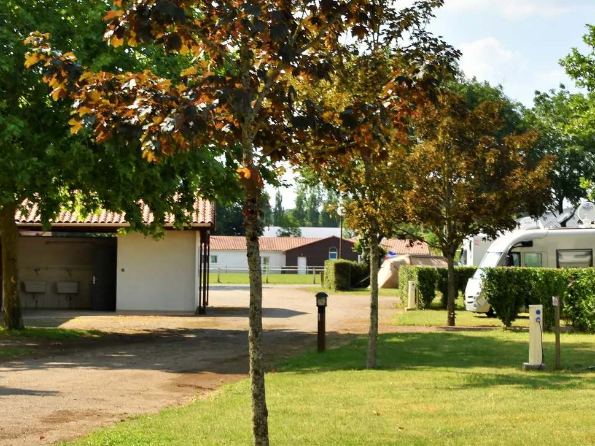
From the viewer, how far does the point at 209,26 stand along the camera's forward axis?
8305mm

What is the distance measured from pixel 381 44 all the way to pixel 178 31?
21.7 feet

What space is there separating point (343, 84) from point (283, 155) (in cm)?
675

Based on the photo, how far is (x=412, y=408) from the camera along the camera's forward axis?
1170 cm

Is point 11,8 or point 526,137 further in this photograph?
point 526,137

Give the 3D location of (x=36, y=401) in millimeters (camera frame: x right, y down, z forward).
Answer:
(-3207, 2195, 12213)

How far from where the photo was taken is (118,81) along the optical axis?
7.98 metres

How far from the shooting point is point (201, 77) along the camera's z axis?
7.93 meters

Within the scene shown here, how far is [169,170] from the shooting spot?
20.9 meters

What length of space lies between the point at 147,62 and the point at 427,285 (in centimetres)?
1860

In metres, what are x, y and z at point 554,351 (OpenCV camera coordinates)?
(4.72, 2.36, 18.40)

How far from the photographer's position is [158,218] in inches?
860

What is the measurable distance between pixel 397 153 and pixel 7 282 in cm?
988

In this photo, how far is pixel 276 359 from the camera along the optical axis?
18.8 metres

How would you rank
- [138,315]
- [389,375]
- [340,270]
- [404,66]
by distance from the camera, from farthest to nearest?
1. [340,270]
2. [138,315]
3. [389,375]
4. [404,66]

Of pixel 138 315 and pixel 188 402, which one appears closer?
pixel 188 402

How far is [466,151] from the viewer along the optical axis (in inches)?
987

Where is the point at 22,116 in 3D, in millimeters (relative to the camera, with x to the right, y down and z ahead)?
(-5457, -2117, 19864)

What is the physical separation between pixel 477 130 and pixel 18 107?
37.2 ft

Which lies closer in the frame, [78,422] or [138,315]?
[78,422]

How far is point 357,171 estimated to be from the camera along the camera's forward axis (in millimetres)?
16385

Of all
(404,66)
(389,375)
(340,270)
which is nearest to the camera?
(404,66)

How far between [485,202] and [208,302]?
1708 cm
